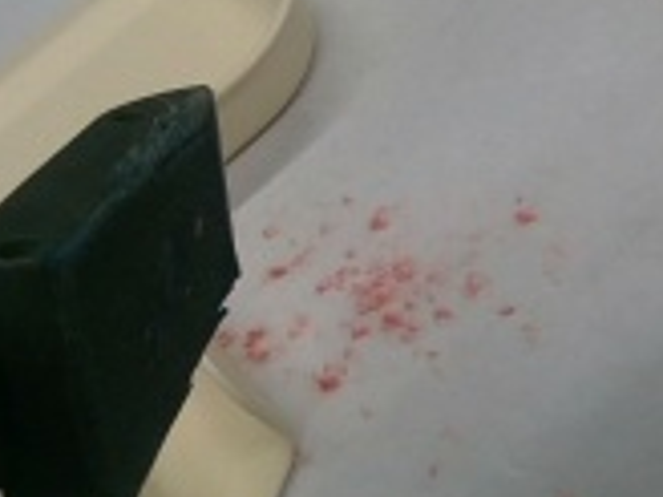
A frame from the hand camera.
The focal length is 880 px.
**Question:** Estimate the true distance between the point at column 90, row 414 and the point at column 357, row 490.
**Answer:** 8.9cm.

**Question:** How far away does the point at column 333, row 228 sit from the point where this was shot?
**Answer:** 19.6cm.

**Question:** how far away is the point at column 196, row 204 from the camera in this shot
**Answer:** 10.4cm.

